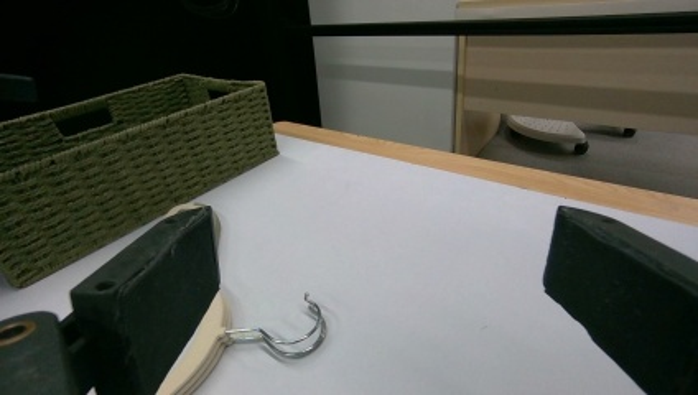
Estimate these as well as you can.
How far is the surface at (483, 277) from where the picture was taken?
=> about 32.2 centimeters
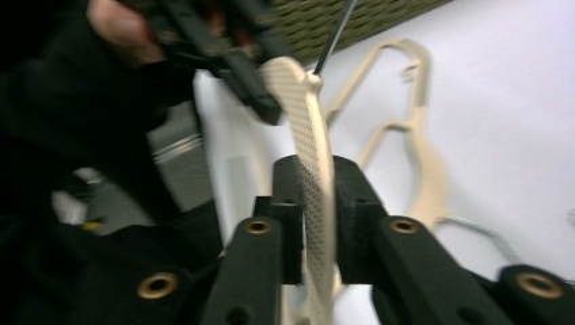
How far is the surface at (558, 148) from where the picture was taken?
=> about 20.7 centimeters
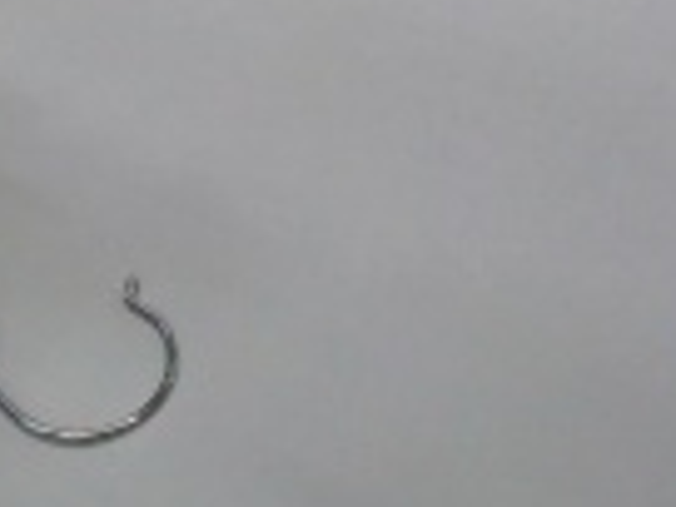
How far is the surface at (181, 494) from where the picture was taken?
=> about 25.5 centimeters
